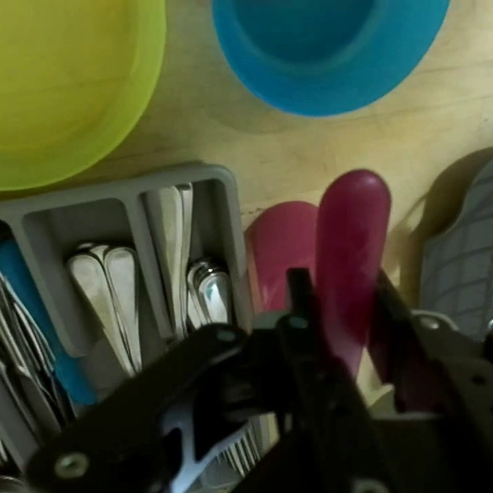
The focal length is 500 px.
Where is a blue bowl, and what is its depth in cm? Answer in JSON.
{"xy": [321, 53], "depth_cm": 29.5}
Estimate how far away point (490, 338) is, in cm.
12.0
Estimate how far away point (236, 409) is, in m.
0.121
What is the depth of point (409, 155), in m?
0.349
